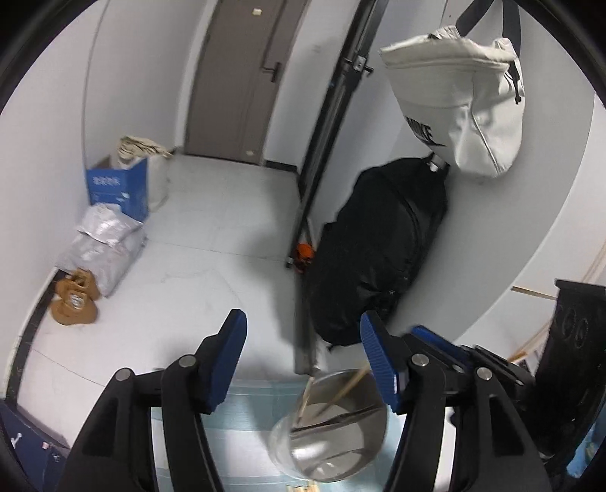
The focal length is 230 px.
(1) So how much further back is the blue box at column 117, row 186 than the hanging white bag at column 466, row 102, then?
Solution: 0.622 m.
(2) Check whether the black backpack at column 379, row 250 lies at a greater depth than the spot at column 176, row 163. Reply YES or NO.
Solution: NO.
(3) Is the light blue mat at column 250, row 405 out past 0.6 m from the camera? Reply YES or NO.
Solution: NO.
